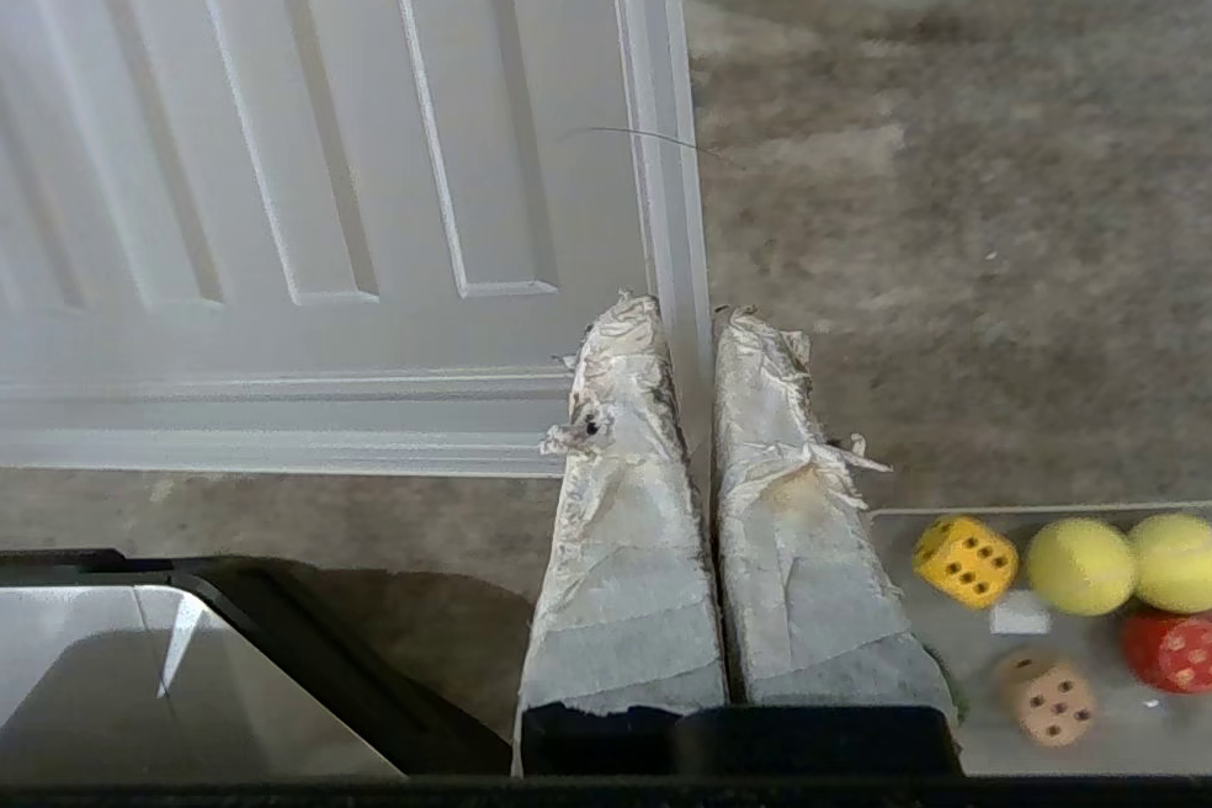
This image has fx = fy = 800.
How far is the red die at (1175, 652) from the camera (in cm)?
54.7
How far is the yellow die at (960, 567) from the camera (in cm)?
54.7
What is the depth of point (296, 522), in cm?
62.7
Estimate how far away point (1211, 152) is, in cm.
60.6
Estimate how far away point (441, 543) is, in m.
0.620
